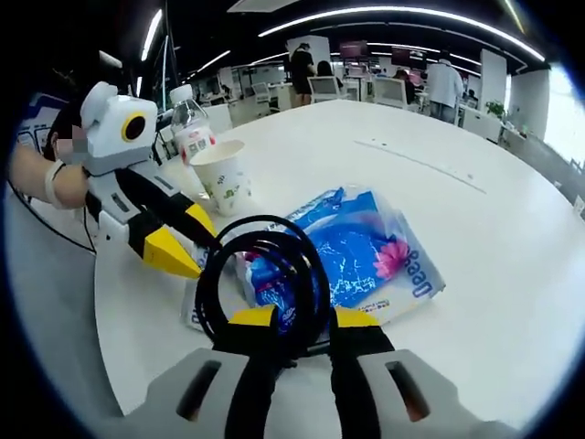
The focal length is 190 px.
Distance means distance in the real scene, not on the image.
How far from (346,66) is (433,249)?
378.5cm

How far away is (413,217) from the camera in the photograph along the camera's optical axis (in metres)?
0.20

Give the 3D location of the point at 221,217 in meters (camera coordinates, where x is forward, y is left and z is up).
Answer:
(0.237, 0.104, 0.006)

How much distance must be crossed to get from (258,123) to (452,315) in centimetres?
69.9

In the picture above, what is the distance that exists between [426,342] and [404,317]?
30 millimetres

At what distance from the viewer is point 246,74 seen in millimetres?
4155

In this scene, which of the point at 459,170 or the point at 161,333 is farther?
the point at 459,170

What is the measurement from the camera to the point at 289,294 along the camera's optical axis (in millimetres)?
126

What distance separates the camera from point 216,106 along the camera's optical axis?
160.9cm

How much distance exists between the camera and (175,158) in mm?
479

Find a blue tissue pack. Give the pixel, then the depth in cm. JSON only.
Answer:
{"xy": [366, 251], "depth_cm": 15.1}

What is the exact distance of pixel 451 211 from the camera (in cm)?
20.2

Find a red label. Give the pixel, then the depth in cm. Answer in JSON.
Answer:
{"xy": [195, 143], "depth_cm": 21.5}

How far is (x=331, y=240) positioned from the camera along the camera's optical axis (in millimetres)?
154

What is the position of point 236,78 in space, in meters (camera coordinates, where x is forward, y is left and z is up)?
(4.147, 1.846, 4.098)

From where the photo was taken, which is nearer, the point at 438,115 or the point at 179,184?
the point at 179,184

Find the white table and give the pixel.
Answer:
(475, 210)

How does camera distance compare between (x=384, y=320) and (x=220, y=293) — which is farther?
(x=220, y=293)

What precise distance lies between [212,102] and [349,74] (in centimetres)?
380.4

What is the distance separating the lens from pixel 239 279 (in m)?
0.16

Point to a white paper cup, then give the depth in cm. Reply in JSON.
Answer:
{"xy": [222, 174], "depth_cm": 19.2}
